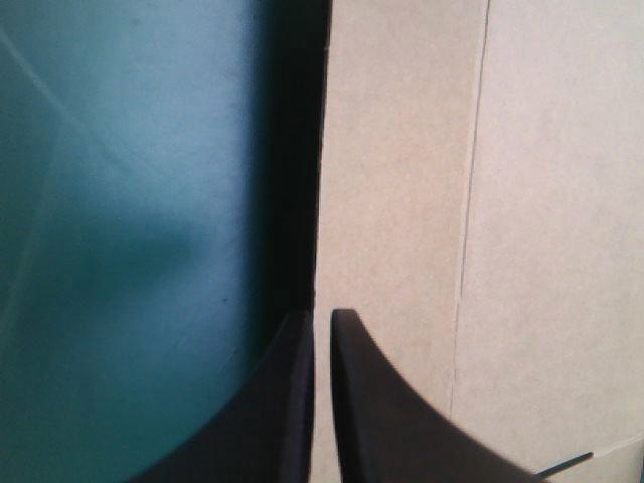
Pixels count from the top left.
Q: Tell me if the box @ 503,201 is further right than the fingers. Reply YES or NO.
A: YES
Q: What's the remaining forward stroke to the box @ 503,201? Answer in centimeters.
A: 12.5
